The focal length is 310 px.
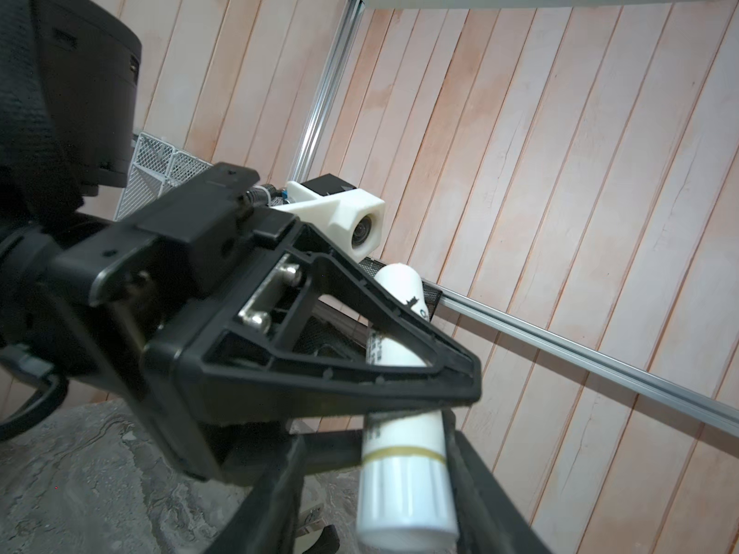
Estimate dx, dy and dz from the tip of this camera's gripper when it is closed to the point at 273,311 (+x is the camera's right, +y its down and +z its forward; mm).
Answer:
(-31, -39, 4)

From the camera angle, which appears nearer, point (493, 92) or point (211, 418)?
point (211, 418)

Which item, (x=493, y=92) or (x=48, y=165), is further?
(x=493, y=92)

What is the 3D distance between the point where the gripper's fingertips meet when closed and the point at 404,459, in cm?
1.5

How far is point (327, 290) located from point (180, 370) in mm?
53

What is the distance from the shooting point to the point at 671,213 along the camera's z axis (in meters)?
0.476

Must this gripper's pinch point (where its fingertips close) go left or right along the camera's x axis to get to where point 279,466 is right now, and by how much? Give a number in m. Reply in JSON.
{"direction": "left", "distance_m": 0.023}

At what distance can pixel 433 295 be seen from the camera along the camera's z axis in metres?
0.554

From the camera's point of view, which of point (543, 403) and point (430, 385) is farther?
point (543, 403)

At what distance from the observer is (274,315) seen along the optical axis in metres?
0.100

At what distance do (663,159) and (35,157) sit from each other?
0.714 m

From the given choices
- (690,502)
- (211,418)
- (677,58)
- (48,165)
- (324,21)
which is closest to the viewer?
(211,418)

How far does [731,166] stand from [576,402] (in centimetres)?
40.3

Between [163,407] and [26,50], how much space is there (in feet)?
0.367

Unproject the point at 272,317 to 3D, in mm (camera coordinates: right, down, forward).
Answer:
(-31, 12, 100)

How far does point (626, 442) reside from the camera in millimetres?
466

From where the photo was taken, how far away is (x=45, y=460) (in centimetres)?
42.3

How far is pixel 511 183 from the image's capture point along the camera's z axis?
594 millimetres

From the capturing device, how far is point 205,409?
0.259 ft

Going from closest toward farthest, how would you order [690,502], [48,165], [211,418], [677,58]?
1. [211,418]
2. [48,165]
3. [690,502]
4. [677,58]

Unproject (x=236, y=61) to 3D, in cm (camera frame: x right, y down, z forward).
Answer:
(-27.2, -41.4, 62.9)

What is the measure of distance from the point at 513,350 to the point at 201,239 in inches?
22.74

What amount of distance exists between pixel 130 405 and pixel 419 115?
0.747 meters

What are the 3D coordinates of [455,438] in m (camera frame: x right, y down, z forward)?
(0.024, 0.042, 0.087)

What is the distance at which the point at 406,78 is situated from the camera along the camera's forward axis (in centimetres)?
73.0

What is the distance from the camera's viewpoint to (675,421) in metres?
0.443

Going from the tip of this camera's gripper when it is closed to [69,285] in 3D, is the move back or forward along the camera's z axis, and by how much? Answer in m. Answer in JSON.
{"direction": "back", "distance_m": 0.028}
